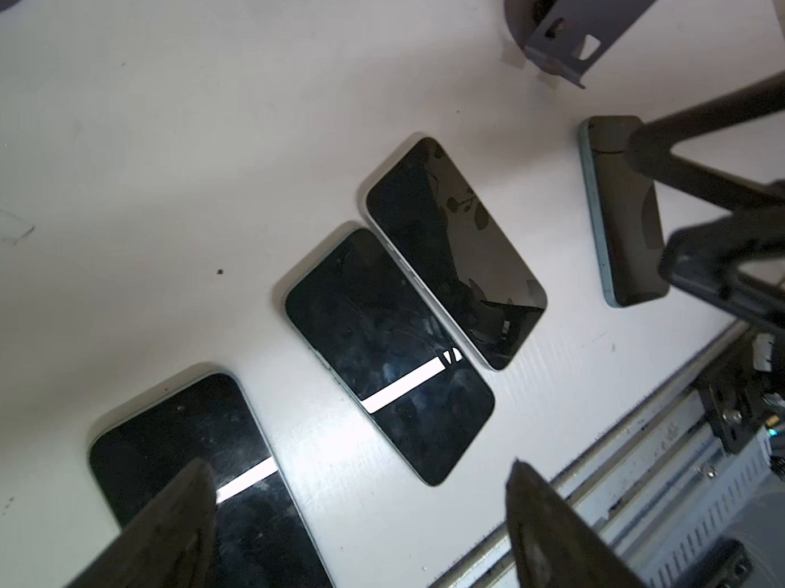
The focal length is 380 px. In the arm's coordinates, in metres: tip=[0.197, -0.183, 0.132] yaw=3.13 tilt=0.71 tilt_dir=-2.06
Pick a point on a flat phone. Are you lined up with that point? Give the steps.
Flat phone: pixel (174, 435)
Going straight down, the gripper lands at: (275, 403)
Offset right in the picture ≈ -0.049 m
Offset up in the picture ≈ -0.010 m
Picture right, in the arm's axes = (cos(yaw), sin(yaw)) = (cos(3.13), sin(3.13)) = (-1.000, 0.012)
Picture up, in the arm's axes = (-sin(yaw), cos(yaw)) = (-0.012, -1.000)
Move = offset right · picture right + offset up · picture up = -0.049 · (-1.000, 0.012) + (-0.010) · (-0.012, -1.000) = (0.049, 0.009) m
Goal = tip + move = (0.197, -0.183) + (0.049, 0.009) = (0.246, -0.174) m
Distance to move = √(0.049² + 0.009²) = 0.050 m
Lined up (within 0.02 m)? 0.050 ≥ 0.02, so no
